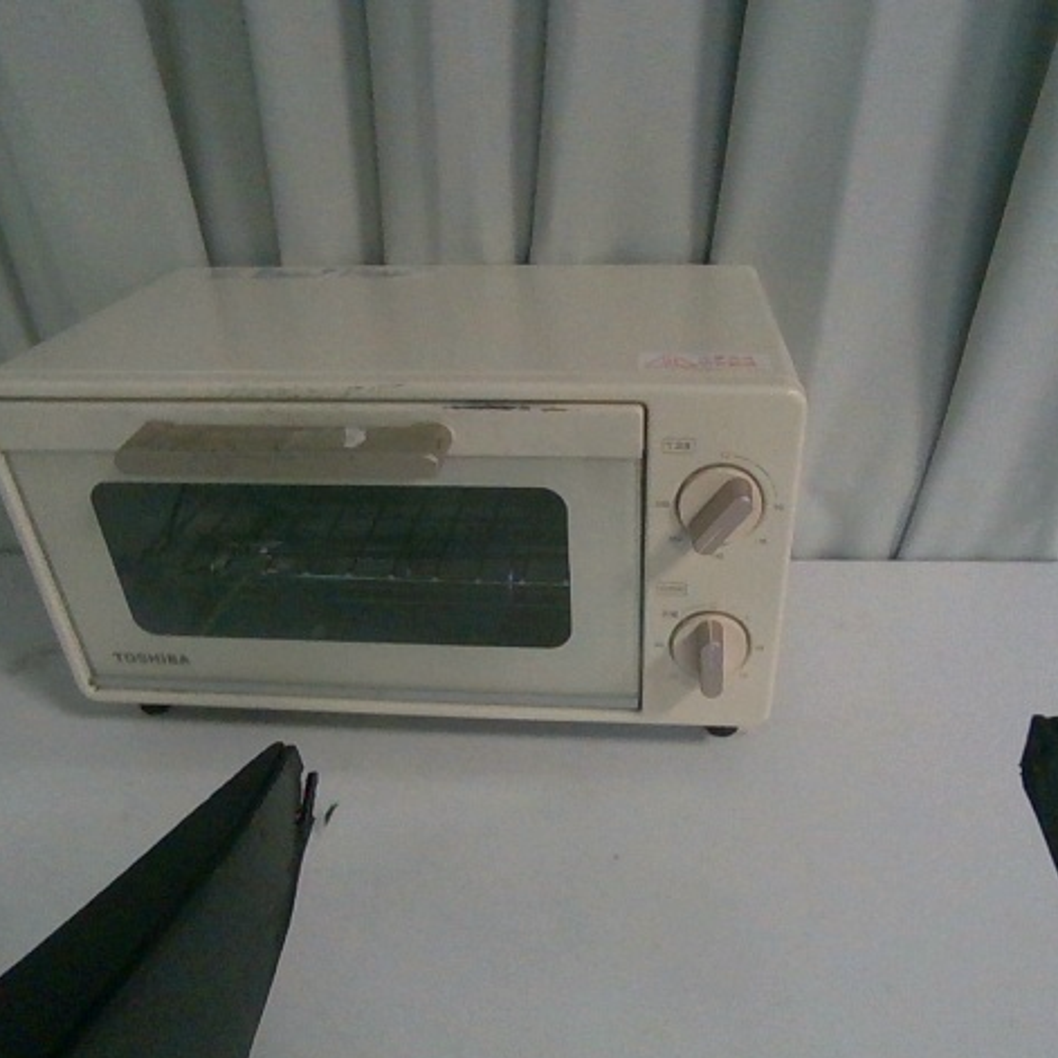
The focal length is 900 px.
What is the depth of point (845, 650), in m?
0.540
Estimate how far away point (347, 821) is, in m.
0.429
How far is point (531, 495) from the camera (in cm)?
38.4
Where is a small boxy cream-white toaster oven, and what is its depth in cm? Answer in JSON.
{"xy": [481, 493], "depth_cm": 38.6}
